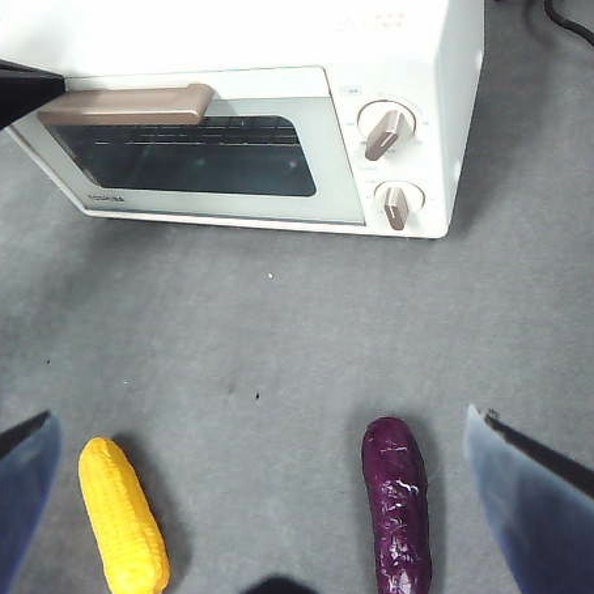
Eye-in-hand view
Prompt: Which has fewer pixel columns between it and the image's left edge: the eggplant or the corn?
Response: The corn.

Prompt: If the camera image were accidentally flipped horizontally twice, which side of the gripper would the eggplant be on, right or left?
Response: Right.

